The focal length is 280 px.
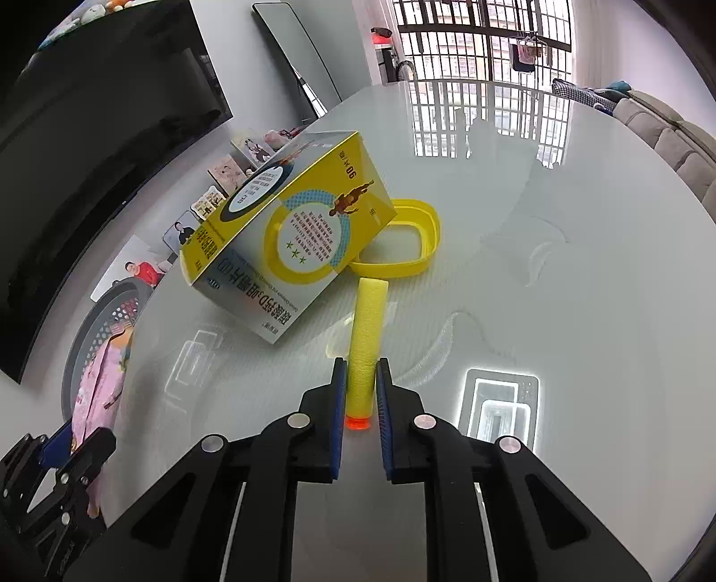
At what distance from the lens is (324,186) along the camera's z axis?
130 mm

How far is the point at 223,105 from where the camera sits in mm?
939

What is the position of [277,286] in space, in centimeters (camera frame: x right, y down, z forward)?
(-4.3, -1.0, 13.9)

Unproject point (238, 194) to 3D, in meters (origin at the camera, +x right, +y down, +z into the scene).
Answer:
(-0.075, -0.068, 0.147)

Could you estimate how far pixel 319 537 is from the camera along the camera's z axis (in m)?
0.098

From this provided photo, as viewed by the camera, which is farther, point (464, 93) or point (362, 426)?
point (464, 93)

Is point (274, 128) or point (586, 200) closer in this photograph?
point (586, 200)

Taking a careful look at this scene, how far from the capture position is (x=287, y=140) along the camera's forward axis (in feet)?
4.452

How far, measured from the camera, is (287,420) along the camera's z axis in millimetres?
78

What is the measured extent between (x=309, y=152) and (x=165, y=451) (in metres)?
0.215

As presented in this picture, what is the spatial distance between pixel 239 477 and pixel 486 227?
22.0cm

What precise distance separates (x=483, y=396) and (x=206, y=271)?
0.147 m

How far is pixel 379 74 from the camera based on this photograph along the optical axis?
170.2 centimetres

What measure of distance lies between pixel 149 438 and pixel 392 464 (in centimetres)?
19.1

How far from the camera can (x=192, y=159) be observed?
94.8cm

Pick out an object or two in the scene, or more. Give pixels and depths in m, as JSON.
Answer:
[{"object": "yellow medicine box", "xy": [287, 224], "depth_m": 0.127}, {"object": "yellow foam dart", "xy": [368, 323], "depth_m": 0.113}, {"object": "yellow plastic lid", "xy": [403, 242], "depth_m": 0.200}]

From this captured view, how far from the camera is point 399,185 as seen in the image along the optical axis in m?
0.252

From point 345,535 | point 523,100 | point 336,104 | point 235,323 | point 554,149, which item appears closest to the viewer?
point 345,535
